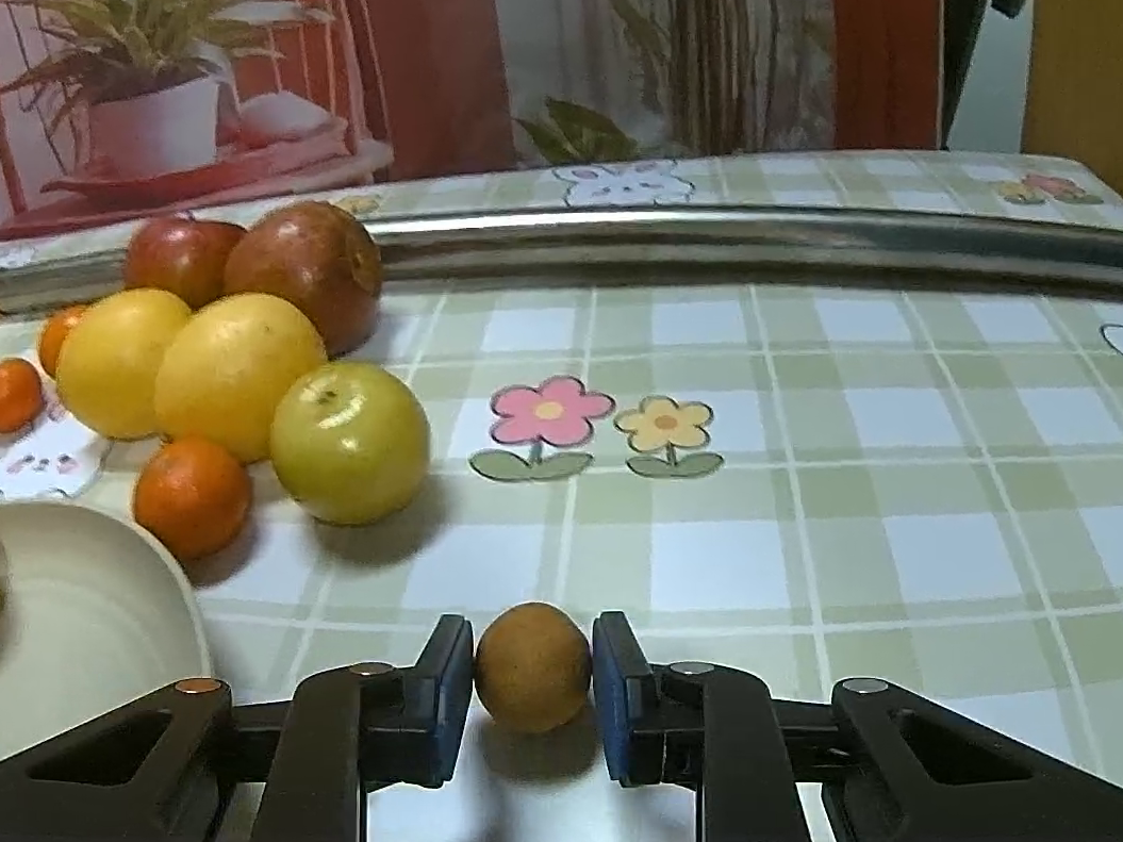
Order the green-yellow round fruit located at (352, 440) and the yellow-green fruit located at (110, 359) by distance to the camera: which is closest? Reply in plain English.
Comparing the green-yellow round fruit located at (352, 440) with the yellow-green fruit located at (110, 359), the nearer to the camera is the green-yellow round fruit.
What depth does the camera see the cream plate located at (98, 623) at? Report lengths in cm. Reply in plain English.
In this image, the depth of the cream plate located at (98, 623) is roughly 20.5 cm.
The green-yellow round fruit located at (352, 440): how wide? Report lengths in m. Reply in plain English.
The real-world width of the green-yellow round fruit located at (352, 440) is close to 0.045 m.
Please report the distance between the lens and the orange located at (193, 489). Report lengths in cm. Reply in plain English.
Seen from the camera, the orange located at (193, 489) lies at a depth of 22.0 cm.
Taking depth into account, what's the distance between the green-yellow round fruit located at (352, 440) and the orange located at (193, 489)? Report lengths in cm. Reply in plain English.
The 3D distance between the green-yellow round fruit located at (352, 440) and the orange located at (193, 489) comes to 5.3 cm.
